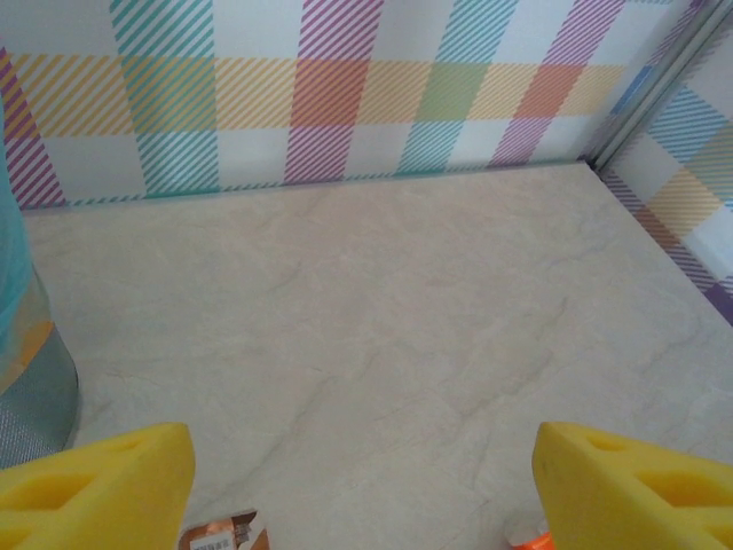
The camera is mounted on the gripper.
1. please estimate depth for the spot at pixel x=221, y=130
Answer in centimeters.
52.3
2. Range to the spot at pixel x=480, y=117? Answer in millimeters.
660
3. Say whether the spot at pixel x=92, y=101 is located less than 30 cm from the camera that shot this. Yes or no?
no
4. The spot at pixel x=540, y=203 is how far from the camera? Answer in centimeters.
70.4
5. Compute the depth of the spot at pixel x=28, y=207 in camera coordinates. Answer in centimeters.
51.1
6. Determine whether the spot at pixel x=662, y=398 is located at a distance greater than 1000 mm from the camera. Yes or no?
no
